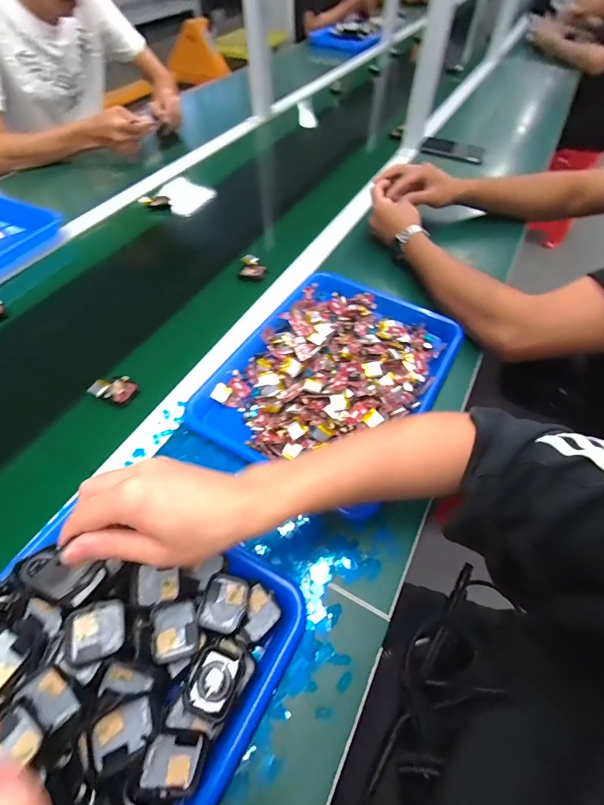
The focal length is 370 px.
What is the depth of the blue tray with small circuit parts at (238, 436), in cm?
47.5
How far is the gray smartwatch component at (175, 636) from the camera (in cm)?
31.1
